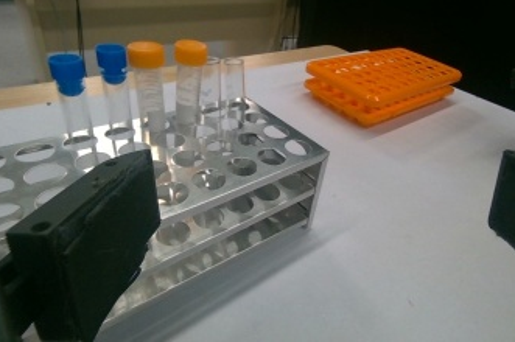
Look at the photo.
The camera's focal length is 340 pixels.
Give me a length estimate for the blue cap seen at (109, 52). 2.1 cm
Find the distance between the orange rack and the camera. 43.7 cm
